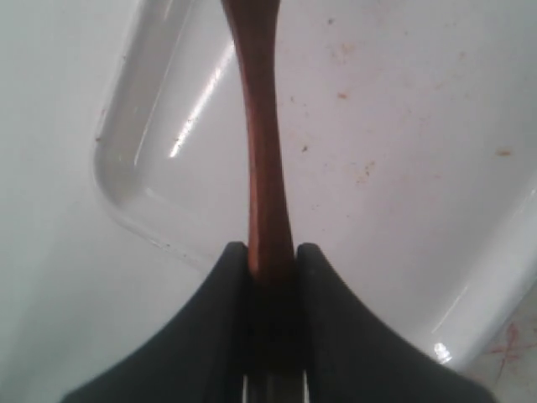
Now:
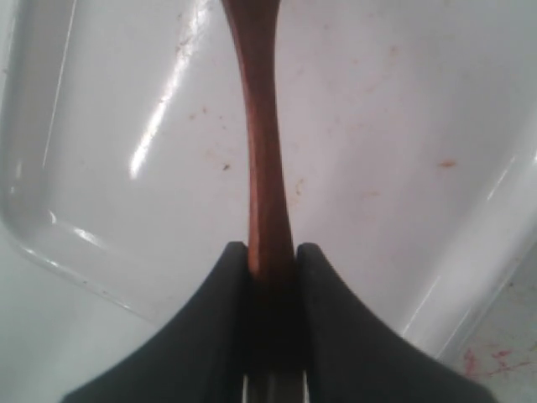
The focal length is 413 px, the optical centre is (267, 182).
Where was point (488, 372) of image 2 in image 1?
[529, 344]
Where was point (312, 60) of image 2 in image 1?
[390, 60]
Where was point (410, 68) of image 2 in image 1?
[476, 71]
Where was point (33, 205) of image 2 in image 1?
[130, 174]
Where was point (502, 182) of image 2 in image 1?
out of view
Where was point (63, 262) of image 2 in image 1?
[149, 226]
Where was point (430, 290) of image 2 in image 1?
[481, 266]
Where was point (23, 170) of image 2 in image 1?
[125, 143]
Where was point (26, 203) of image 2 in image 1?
[123, 173]
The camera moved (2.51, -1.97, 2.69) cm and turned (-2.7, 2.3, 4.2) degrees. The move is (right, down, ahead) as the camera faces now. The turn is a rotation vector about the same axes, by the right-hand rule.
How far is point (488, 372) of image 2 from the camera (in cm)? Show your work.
Match in image 1: (529, 344)
Lens distortion: small
Without the rotation = (529, 344) rotated by (2.7, -2.3, -4.2) degrees = (512, 300)
Disparity in y = 300 − 372 = -72 px
Pixels from centre = 300 − 182 = 118 px
Depth = (focal length × move down − pixels from centre × move ahead) / disparity = (413 × (-1.97) − 118 × 2.69) / (-72) = (-813.61 − 317.42) / (-72) = -1131.03 / (-72) = 15.7 cm
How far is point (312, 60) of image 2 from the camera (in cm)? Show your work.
Match in image 1: (390, 60)
Lens distortion: small
Without the rotation = (390, 60) rotated by (2.7, -2.3, -4.2) degrees = (364, 32)
Disparity in x = 364 − 312 = 52 px
Pixels from centre = 364 − 267 = 97 px
Depth = (focal length × move right − pixels from centre × move ahead) / disparity = (413 × 2.51 − 97 × 2.69) / 52 = (1036.63 − 260.93) / 52 = 775.7 / 52 = 14.9 cm
